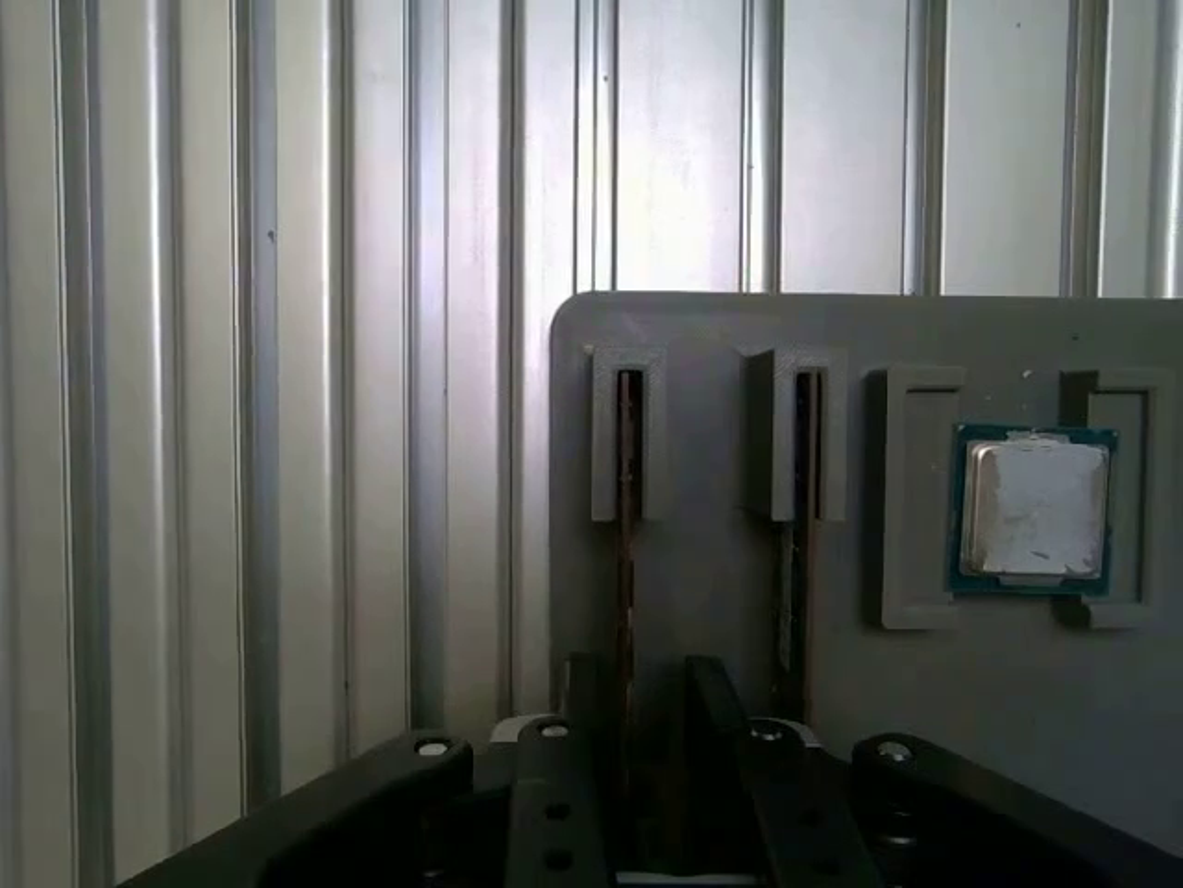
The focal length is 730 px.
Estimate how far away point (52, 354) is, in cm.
16.9
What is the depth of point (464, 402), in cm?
17.2
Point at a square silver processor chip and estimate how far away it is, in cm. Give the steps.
Location: (1037, 489)
Opposite edges: (1031, 577), (1039, 435)
Apparent span = √((1039 − 1031)² + (577 − 435)²) = 142 px
Actual span ≈ 3.1 cm
Depth = focal length × actual span / apparent span = 730 × 3.1 / 142 = 15.9 cm
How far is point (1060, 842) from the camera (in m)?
0.081
